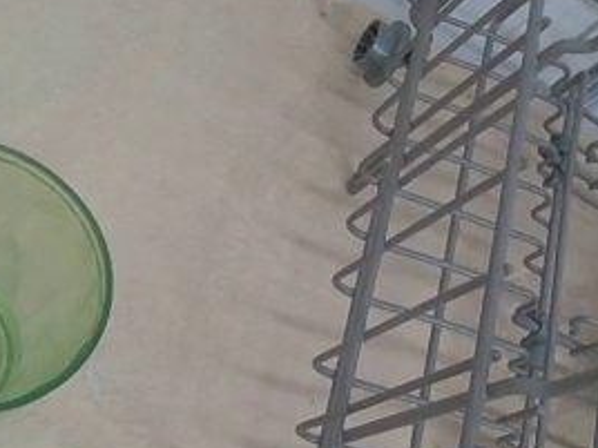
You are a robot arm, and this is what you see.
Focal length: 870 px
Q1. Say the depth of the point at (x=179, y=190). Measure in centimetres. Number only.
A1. 40.3

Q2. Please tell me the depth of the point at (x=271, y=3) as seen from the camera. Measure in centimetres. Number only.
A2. 46.9

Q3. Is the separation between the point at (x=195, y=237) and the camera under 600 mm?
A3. yes

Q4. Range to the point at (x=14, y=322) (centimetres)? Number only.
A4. 34.0

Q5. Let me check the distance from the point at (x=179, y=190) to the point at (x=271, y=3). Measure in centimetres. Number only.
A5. 12.5

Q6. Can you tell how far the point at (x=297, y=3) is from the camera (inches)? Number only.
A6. 18.8

